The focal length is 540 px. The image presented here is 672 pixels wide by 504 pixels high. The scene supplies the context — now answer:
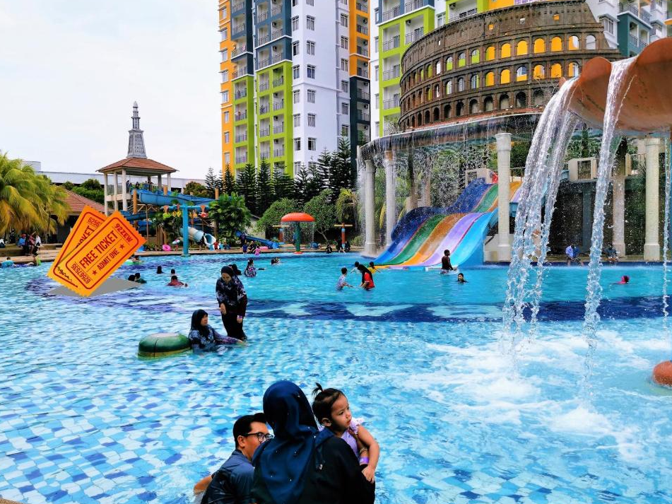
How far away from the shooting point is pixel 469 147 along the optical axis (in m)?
33.6

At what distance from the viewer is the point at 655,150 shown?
894 inches

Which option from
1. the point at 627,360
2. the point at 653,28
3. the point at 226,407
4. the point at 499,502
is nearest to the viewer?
the point at 499,502

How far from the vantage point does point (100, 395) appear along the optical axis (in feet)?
21.5

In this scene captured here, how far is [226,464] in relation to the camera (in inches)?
112

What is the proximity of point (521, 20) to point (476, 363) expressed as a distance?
33.3 metres

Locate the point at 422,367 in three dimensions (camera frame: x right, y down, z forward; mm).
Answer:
(1188, 1586, 7451)

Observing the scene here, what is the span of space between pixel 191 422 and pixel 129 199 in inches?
1898

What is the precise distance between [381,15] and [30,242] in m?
36.2

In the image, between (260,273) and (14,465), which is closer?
(14,465)

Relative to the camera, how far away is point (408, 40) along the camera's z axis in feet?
162

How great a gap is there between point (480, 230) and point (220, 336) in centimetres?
1697

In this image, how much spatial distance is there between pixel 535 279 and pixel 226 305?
13.0 m

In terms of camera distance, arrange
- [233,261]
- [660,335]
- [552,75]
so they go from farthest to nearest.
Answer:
[552,75]
[233,261]
[660,335]

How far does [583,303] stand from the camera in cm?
1297

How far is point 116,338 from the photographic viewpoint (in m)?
9.84

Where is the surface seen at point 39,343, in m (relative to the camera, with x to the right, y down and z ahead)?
(-5.18, 1.60, 9.57)

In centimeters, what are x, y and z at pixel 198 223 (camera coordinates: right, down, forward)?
(-1086, -229, 4291)

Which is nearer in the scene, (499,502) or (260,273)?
(499,502)

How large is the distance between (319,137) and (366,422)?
5426 centimetres

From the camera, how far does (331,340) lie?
940cm

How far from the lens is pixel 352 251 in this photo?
38.6 metres

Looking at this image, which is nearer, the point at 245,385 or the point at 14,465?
the point at 14,465
